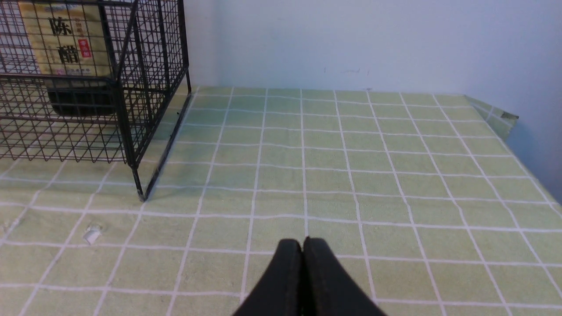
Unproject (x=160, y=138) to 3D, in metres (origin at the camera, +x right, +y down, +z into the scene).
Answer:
(-0.150, -0.031, 0.462)

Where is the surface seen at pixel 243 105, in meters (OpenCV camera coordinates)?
(-0.063, -0.082, 0.548)

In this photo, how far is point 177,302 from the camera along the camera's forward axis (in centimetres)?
28.5

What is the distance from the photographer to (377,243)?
1.130 ft

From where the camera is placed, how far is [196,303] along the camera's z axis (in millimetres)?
285

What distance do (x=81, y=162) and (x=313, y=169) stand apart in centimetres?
24.3

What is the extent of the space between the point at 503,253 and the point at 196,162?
1.008ft

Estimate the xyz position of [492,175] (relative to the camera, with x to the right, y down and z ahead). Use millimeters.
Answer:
(225, 12, 444)

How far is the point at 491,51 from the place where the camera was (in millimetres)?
570

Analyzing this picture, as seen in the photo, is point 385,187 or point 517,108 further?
point 517,108

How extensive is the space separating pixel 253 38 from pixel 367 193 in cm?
28.2

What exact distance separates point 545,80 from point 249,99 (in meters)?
0.441

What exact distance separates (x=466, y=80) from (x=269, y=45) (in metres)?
0.298

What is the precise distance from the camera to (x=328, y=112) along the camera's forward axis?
0.545 meters

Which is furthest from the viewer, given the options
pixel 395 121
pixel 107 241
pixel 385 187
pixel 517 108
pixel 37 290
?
pixel 517 108

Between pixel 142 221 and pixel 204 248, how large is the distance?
0.065 metres

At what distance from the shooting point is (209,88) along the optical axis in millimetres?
585

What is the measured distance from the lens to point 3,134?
0.433 metres

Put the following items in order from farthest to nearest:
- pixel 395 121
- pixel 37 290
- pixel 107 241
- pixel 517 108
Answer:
pixel 517 108
pixel 395 121
pixel 107 241
pixel 37 290

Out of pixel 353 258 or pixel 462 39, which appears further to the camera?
pixel 462 39

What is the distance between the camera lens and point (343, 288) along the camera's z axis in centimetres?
8.4

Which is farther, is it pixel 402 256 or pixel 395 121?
pixel 395 121

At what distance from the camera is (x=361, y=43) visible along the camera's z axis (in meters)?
0.559
